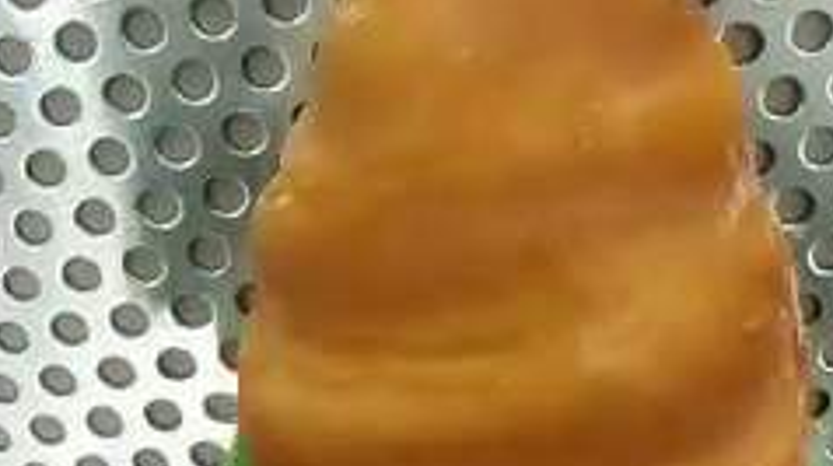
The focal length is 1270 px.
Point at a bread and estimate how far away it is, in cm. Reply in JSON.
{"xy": [523, 369], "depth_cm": 10.3}
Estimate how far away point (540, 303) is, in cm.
10.3
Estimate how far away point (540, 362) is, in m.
0.103
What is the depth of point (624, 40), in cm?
10.7
